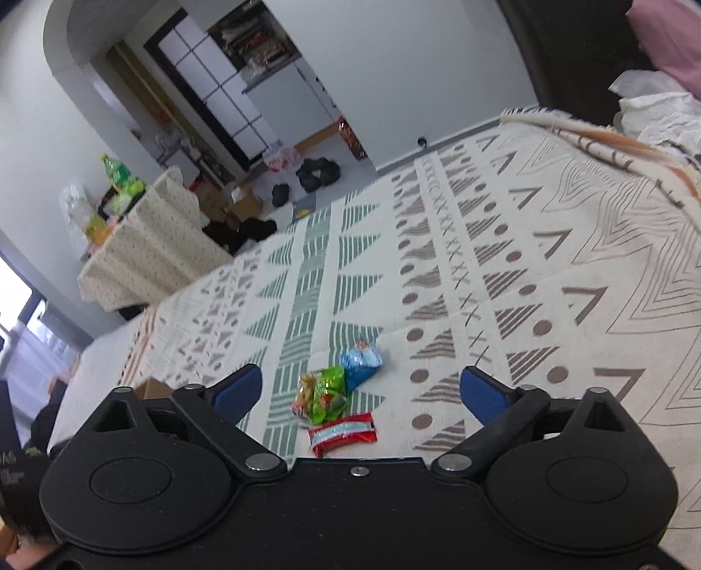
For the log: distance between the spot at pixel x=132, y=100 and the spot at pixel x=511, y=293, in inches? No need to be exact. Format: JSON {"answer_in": 144}
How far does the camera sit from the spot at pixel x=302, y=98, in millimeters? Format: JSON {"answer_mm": 2277}
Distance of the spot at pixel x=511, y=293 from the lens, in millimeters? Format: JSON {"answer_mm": 287}
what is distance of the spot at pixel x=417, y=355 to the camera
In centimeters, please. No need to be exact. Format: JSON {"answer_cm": 31}
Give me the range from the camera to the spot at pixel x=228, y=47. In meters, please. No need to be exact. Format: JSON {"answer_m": 2.20}
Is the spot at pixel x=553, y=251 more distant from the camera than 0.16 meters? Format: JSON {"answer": true}
